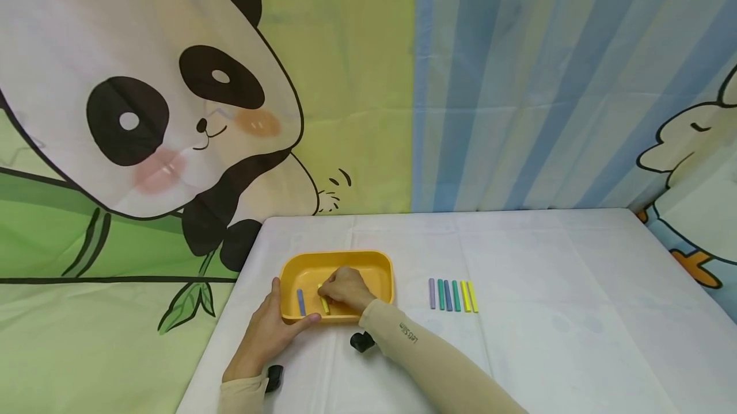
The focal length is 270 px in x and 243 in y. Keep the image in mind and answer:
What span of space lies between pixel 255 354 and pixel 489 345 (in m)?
0.413

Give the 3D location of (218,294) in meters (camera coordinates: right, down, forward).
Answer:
(-0.346, 0.218, 0.609)

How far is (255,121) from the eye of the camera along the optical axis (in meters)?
0.567

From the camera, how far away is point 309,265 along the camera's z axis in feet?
2.046

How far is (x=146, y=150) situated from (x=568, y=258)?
2.888 feet

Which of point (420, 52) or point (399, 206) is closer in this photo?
point (420, 52)

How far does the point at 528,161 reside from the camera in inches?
23.83

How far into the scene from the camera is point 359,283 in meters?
0.529

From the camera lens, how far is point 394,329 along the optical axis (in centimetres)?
41.5

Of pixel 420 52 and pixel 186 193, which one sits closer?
pixel 420 52

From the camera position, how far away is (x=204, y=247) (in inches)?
22.25

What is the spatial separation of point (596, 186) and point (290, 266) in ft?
2.553

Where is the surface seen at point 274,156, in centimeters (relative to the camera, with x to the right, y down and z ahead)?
(-22.8, -13.4, 63.3)

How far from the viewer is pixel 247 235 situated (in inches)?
28.45

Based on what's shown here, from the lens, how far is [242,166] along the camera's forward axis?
0.625 meters

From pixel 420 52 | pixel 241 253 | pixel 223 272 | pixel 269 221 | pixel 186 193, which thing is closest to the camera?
pixel 420 52

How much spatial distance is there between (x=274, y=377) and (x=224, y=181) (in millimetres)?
449

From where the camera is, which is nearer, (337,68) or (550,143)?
(337,68)

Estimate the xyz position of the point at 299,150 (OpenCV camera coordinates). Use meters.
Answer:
(-0.160, -0.140, 0.601)

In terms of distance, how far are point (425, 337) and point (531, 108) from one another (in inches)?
18.72

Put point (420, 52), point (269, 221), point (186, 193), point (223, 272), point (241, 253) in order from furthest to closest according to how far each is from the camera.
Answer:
point (269, 221), point (241, 253), point (223, 272), point (186, 193), point (420, 52)

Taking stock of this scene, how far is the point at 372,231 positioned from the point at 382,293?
0.645ft

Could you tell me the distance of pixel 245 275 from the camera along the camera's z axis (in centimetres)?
66.9
